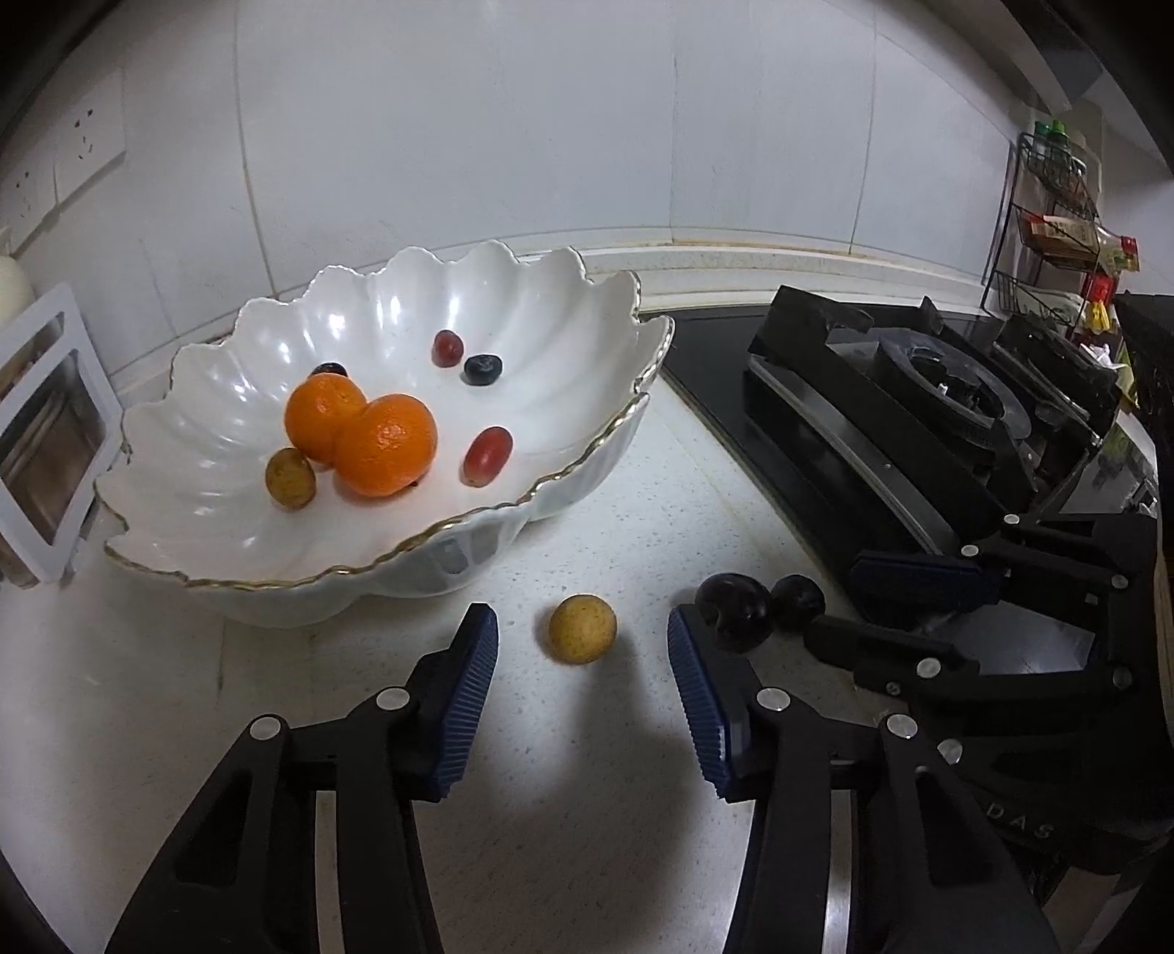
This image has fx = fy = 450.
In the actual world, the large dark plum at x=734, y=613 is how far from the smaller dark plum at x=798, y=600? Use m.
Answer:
0.031 m
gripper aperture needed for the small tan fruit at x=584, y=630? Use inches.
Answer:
0.9 in
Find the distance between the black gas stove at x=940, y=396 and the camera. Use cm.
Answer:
17.9 cm
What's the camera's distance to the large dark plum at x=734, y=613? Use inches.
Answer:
5.4 in
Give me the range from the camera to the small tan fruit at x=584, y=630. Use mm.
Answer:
137 mm
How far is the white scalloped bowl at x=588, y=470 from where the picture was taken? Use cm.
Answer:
13.1 cm
